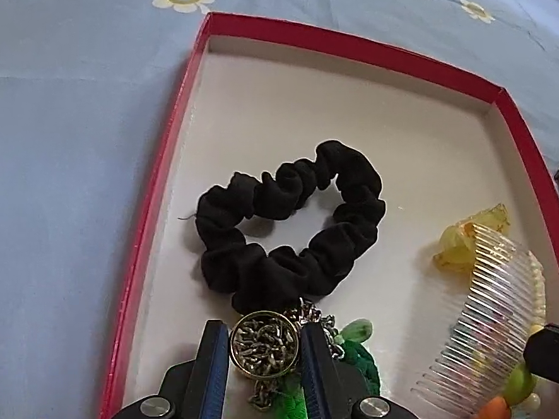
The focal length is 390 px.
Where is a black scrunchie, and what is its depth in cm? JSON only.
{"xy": [265, 283], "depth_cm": 13.4}
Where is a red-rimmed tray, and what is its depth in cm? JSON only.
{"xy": [265, 89], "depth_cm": 20.9}
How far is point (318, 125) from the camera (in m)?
0.202
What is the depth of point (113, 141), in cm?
17.5
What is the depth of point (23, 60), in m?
0.196
